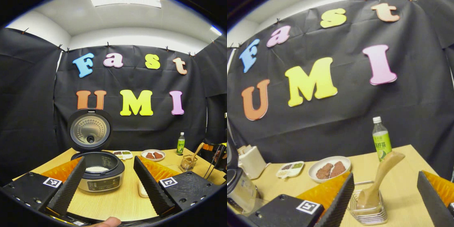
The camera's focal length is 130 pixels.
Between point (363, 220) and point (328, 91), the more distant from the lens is point (328, 91).
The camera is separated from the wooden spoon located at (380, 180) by 186 millimetres.
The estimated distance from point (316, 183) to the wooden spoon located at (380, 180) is 358 millimetres.
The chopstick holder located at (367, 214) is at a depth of 174 millimetres.
